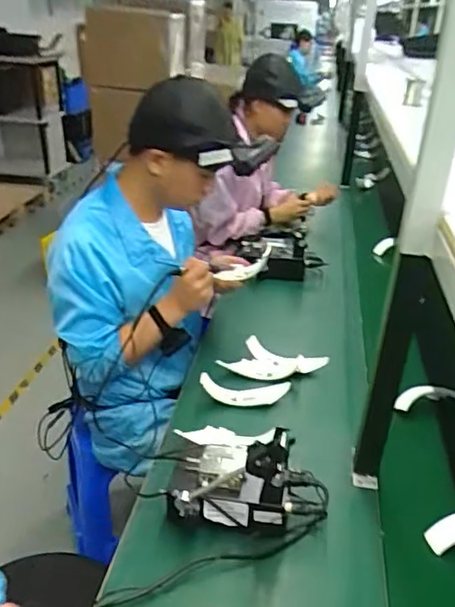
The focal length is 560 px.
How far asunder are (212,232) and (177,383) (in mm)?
904

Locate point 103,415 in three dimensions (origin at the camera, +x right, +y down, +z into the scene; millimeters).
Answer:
(-293, 266, 1301)

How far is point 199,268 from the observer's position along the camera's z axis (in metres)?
1.152

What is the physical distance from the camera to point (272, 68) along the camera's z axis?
1810 millimetres

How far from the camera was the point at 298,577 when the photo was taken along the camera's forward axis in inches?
29.01

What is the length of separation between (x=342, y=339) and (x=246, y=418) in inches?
25.04

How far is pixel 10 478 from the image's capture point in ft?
6.794

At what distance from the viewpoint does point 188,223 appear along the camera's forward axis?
139.3 cm

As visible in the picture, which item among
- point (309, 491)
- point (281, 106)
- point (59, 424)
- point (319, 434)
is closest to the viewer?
point (309, 491)

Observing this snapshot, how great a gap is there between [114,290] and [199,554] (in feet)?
1.910

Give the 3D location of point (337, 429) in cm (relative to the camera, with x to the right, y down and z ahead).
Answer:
(20.4, 23.3, 99.8)

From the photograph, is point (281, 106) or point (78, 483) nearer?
point (78, 483)

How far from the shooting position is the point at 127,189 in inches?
49.30

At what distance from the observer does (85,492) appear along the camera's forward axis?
4.859 feet

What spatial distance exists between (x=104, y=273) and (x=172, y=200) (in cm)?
21.1

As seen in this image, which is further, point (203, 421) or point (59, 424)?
point (59, 424)

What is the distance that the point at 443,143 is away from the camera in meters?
0.734

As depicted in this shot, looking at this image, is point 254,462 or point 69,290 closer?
point 254,462

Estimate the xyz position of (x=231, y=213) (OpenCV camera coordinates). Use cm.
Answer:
(1.8, -30.7, 203.2)

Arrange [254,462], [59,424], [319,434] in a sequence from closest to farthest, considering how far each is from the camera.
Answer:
1. [254,462]
2. [319,434]
3. [59,424]

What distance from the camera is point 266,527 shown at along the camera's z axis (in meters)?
0.808

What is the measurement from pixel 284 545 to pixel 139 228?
71.2 cm

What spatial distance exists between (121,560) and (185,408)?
0.400m
